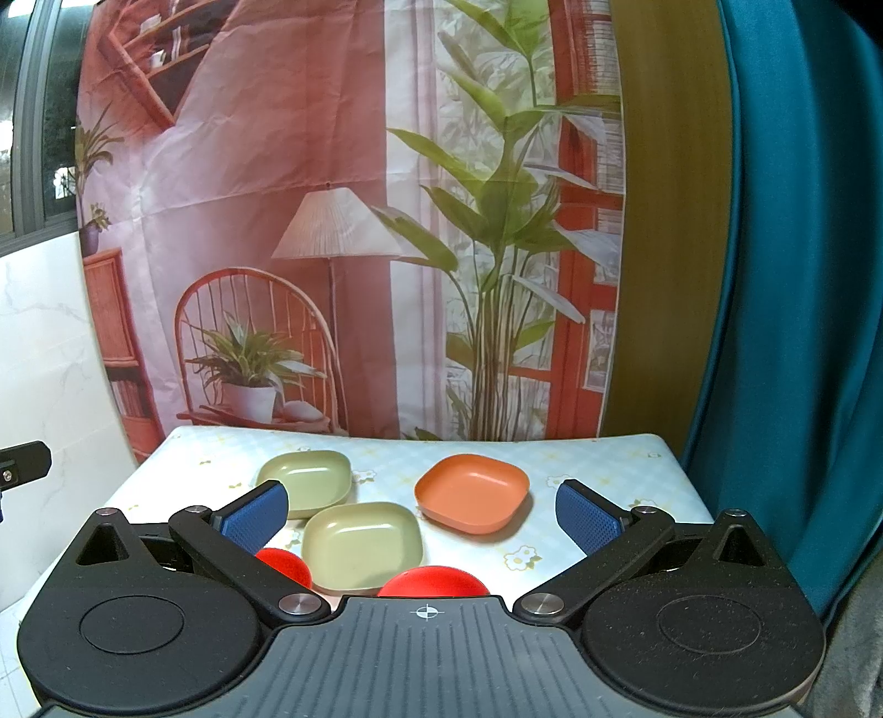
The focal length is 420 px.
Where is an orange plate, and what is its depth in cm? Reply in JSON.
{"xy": [473, 495], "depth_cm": 56.7}
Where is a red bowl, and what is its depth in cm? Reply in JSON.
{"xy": [424, 581], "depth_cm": 38.2}
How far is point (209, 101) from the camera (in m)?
0.57
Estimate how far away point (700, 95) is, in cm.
47.4
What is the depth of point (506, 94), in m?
0.51
